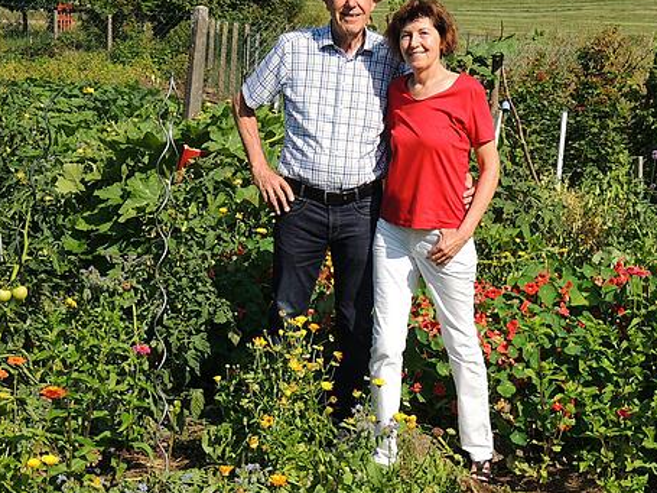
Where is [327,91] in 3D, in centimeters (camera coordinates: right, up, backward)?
(0, 50, -375)

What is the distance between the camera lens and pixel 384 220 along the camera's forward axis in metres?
3.77

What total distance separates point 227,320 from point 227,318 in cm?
2

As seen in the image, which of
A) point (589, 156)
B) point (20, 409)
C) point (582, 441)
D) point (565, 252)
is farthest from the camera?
point (589, 156)

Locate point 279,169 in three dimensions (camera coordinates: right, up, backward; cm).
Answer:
(-17, 26, -394)

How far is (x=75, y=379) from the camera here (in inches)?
135

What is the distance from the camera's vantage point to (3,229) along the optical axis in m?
3.61

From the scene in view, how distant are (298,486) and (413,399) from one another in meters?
1.19

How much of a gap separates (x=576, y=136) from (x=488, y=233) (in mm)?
3925

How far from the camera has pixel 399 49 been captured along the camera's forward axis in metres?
3.76

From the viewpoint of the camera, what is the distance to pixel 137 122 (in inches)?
202

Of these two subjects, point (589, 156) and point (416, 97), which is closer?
point (416, 97)

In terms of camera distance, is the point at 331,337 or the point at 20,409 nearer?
the point at 20,409

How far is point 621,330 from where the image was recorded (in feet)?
13.9

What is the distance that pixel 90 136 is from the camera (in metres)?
5.97

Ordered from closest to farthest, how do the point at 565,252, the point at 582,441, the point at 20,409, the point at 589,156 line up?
the point at 20,409 → the point at 582,441 → the point at 565,252 → the point at 589,156

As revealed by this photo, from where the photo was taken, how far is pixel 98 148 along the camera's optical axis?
17.3 ft

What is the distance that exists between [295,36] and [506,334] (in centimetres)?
134

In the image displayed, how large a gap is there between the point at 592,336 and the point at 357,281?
0.85m

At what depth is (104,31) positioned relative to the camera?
77.9ft

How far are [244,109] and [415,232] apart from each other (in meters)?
0.74

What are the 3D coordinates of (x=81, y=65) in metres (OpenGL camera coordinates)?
(-3.99, 2.92, -18.61)

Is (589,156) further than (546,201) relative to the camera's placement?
Yes
